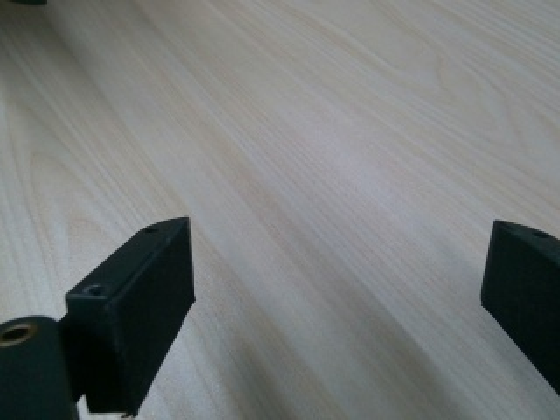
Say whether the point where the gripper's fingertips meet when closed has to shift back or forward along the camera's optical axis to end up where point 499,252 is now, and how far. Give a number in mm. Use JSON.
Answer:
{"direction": "back", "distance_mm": 24}

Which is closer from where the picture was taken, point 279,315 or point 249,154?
point 279,315

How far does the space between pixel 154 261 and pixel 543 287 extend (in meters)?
0.078

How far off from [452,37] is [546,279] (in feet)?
0.551

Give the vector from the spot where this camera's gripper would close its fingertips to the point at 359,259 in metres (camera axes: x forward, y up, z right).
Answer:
(0.022, -0.011, 0.013)

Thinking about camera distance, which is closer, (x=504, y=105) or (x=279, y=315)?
(x=279, y=315)

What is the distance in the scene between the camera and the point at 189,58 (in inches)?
7.76

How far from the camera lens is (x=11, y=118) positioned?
181 mm

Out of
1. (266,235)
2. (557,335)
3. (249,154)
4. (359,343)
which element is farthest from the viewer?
(249,154)

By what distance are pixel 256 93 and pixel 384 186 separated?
7.6 cm

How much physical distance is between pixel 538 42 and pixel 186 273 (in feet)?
0.702

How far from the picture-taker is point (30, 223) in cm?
15.0

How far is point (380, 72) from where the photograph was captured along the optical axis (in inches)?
7.28

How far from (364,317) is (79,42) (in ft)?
0.665

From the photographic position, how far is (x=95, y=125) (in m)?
0.176

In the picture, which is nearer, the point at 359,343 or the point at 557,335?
the point at 557,335

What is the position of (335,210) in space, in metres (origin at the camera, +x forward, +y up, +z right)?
(0.145, 0.000, 0.021)

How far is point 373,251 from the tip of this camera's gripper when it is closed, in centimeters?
3.1

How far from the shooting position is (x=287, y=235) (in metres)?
0.141

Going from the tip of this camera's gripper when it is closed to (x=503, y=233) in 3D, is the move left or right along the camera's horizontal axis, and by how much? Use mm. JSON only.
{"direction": "right", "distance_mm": 38}

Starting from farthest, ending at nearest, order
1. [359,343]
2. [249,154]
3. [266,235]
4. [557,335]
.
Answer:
[249,154]
[266,235]
[359,343]
[557,335]

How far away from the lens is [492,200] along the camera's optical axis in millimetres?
144

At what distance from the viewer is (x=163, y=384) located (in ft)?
0.383

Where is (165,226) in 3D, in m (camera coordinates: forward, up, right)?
(0.088, -0.004, -0.026)

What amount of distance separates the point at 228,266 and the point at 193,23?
149 millimetres

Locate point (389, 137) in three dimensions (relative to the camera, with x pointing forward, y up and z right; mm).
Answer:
(163, 32, 48)

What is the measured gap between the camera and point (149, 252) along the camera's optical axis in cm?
7.5
